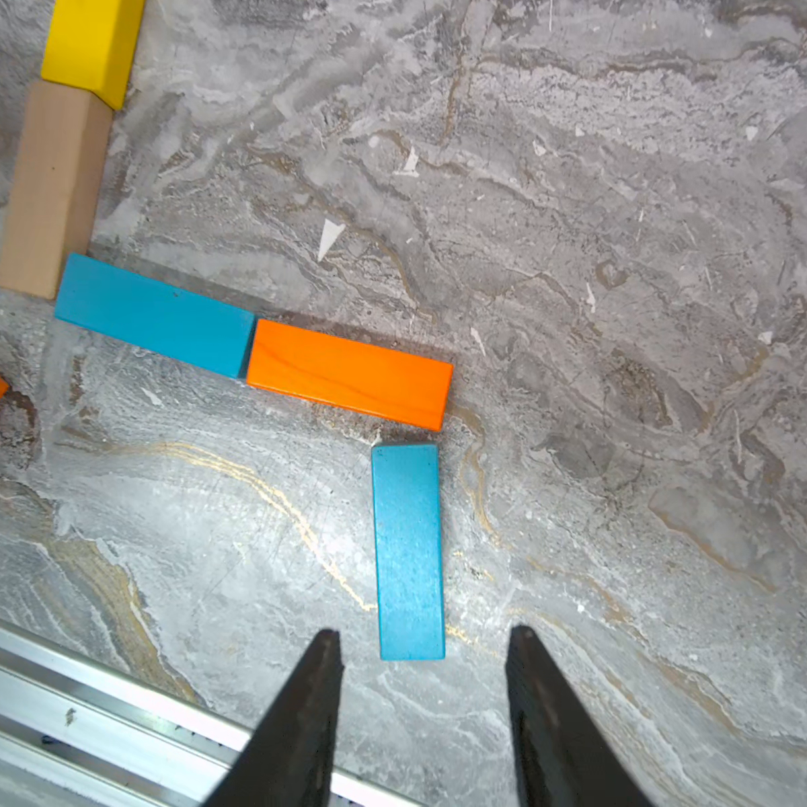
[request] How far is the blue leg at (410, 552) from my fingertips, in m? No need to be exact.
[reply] Looks like 0.10 metres.
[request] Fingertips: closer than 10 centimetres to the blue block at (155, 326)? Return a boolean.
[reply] False
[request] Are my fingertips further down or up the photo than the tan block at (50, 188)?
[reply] The fingertips are further down in the photo.
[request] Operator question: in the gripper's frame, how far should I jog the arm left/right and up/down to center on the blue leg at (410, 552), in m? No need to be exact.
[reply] Move 0.01 metres to the left and 0.05 metres down.
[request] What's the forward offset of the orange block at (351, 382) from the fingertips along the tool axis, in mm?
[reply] The orange block at (351, 382): 114 millimetres.
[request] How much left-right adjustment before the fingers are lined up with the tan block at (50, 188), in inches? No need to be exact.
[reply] Roughly 7 inches to the left.
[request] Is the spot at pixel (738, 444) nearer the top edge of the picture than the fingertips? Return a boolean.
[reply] True.
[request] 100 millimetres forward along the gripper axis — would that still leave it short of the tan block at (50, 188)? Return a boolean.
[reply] True
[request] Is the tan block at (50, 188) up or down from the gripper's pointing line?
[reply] It's up.
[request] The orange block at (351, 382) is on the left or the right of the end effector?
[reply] Confirmed: left.
